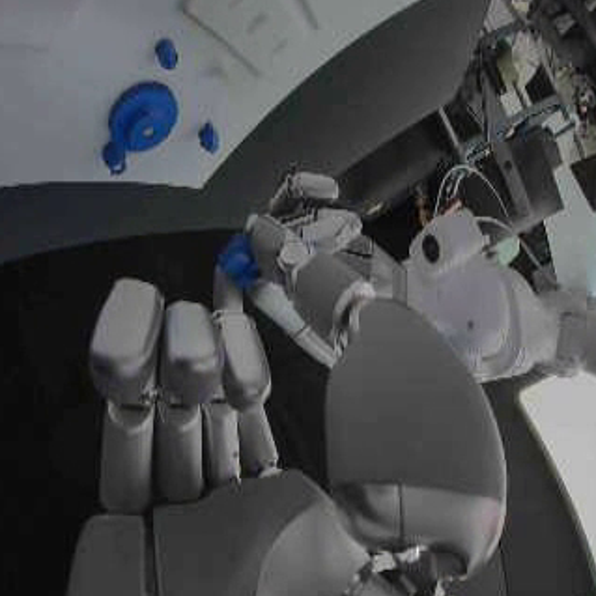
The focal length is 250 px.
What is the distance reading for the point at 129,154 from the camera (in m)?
0.202

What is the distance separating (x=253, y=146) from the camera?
1.141 feet

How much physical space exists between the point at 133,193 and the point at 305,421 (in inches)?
41.95

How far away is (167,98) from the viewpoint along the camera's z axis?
166mm

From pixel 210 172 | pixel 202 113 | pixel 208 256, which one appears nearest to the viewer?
pixel 202 113

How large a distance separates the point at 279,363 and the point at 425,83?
3.213 ft

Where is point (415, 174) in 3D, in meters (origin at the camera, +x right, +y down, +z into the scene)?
(0.731, -0.621, 1.423)

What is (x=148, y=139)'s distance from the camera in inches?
7.08

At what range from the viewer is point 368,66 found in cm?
29.1

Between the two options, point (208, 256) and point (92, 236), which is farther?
point (208, 256)

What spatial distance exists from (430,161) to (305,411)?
1297 mm

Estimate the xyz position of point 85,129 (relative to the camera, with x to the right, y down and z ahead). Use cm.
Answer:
(-16.8, -11.4, 14.3)

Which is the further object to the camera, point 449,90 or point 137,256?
point 137,256

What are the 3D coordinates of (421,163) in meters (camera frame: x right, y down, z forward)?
(0.699, -0.618, 1.279)

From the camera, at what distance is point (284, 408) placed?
3.400 ft

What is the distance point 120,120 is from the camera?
0.151m

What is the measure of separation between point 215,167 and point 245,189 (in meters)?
0.141

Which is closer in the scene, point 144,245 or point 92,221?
point 92,221

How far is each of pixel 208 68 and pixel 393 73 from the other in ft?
0.965

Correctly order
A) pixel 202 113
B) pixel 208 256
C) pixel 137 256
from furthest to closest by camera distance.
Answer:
pixel 208 256
pixel 137 256
pixel 202 113

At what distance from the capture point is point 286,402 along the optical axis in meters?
1.063

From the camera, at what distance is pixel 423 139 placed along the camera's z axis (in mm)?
1176

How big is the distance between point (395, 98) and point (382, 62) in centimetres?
13.1
